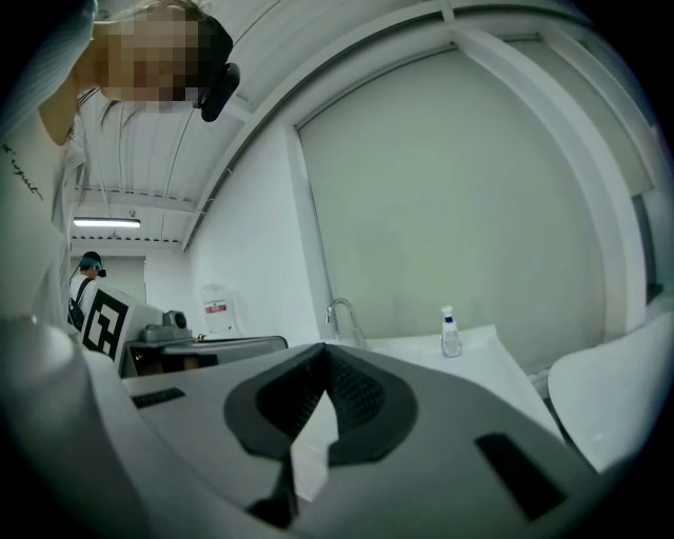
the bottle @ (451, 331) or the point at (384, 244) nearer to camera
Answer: The bottle @ (451, 331).
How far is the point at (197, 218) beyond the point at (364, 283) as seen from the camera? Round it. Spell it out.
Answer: One hundred thirty centimetres.
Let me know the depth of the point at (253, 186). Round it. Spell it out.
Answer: One hundred seventeen centimetres.
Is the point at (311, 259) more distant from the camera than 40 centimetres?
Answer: Yes.
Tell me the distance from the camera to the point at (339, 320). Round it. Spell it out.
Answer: Eighty-eight centimetres.
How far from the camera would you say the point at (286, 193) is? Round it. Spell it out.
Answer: Ninety-two centimetres.
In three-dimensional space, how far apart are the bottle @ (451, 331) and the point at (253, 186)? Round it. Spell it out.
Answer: One hundred fifty-five centimetres.
